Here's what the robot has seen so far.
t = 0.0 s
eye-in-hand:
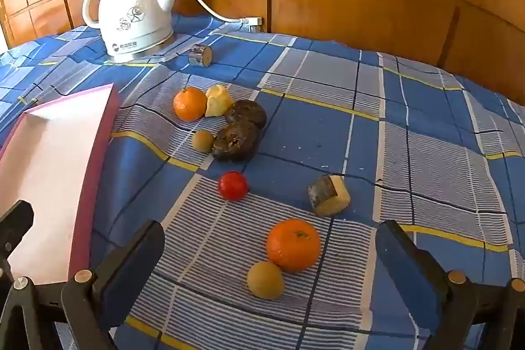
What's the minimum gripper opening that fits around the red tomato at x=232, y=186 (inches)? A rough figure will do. 1in or so.
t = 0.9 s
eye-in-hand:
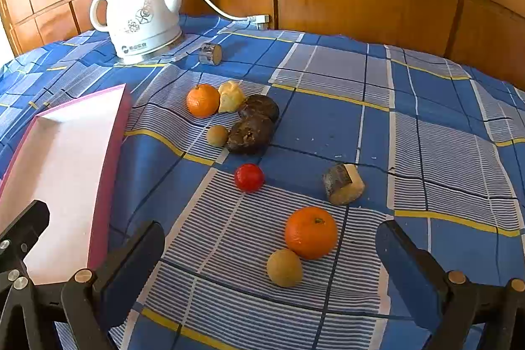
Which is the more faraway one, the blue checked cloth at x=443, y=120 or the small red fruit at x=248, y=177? The blue checked cloth sits farther back.
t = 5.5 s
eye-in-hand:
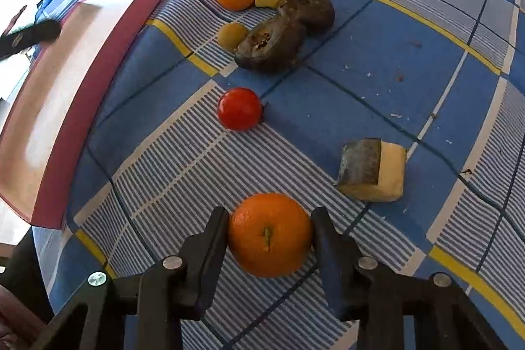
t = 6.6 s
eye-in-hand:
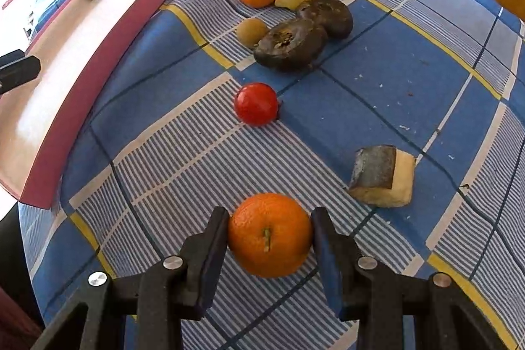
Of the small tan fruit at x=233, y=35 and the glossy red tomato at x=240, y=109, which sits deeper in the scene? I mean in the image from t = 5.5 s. The small tan fruit lies farther out.
